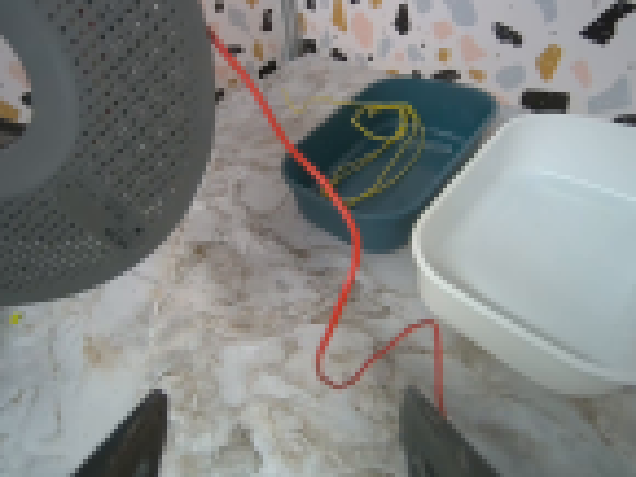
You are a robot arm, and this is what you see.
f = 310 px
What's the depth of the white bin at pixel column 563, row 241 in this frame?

Estimated at 32.1 cm.

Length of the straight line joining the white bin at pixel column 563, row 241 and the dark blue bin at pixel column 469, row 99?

Around 18.1 cm, point to point.

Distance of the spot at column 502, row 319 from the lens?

Close to 21.5 cm.

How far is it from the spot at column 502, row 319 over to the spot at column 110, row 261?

Just about 23.6 cm.

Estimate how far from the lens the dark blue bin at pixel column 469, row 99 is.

Maybe 39.2 cm.

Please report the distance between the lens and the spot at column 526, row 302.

Roughly 28.8 cm from the viewpoint.

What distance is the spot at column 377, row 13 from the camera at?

Roughly 55.9 cm.

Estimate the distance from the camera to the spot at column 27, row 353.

Close to 30.6 cm.

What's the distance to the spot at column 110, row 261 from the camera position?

I'd estimate 15.0 cm.

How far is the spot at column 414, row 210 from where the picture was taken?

Somewhere near 28.4 cm.

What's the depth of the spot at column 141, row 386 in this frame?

27.4 cm or so.

